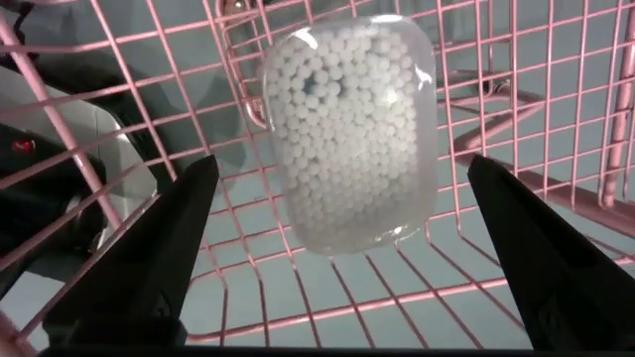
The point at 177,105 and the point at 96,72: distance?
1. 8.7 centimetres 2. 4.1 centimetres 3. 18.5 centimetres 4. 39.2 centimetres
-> 3
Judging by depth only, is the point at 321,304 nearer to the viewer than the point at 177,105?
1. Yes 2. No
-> 2
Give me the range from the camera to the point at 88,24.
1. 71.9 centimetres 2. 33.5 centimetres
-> 1
